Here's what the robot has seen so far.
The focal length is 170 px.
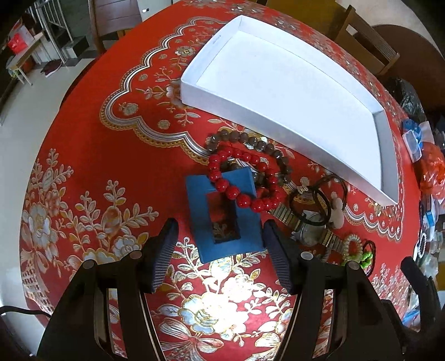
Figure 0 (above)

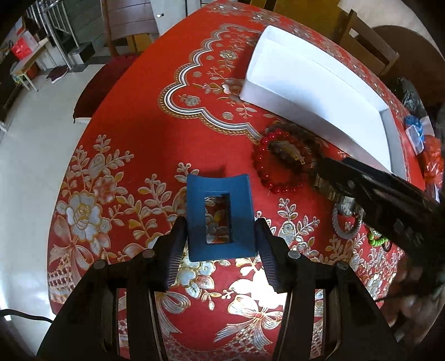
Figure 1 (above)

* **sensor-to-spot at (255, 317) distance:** 13 cm
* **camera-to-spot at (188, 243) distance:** 11 cm
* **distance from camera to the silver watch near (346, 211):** 16 cm
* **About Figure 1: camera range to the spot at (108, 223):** 13 cm
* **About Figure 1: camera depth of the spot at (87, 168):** 14 cm
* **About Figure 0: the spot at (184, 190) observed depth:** 14 cm
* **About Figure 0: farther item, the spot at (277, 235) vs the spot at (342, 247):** the spot at (342, 247)
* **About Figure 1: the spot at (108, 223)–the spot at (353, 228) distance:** 28 cm
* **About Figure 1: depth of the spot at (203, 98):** 18 cm
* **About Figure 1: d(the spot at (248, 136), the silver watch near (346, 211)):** 14 cm
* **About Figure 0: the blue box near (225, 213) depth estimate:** 14 cm
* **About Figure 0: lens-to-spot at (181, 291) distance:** 12 cm
